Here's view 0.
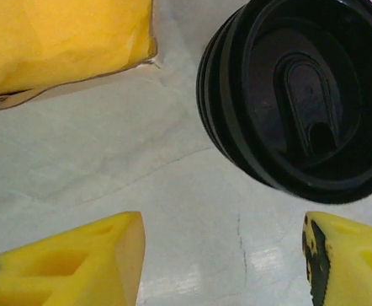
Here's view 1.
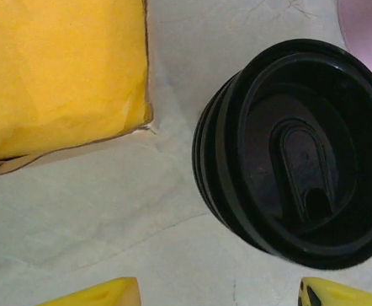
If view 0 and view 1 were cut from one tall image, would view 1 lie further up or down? up
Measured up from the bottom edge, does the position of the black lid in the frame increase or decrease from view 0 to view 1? decrease
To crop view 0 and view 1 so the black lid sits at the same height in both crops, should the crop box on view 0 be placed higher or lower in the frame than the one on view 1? higher
